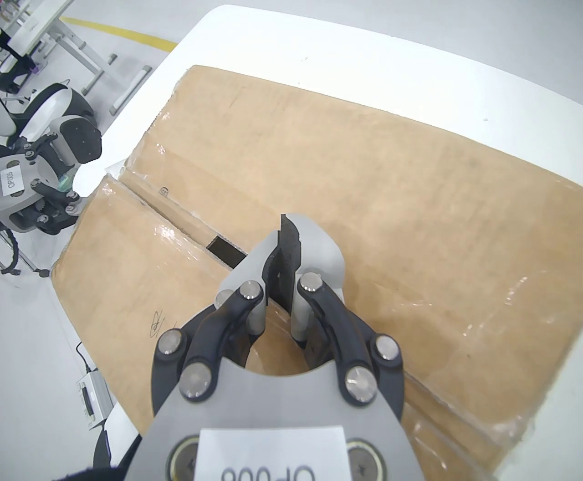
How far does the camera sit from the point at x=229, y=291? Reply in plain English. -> I'd say 8.6 cm.
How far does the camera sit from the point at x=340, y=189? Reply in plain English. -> I'd say 14.6 cm.
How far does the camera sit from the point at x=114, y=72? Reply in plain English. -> I'd say 147.8 cm.
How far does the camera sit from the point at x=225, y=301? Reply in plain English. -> I'd say 8.1 cm.
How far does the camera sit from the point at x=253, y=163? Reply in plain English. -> I'd say 16.8 cm.
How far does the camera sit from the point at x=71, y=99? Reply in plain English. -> I'd say 145.7 cm.
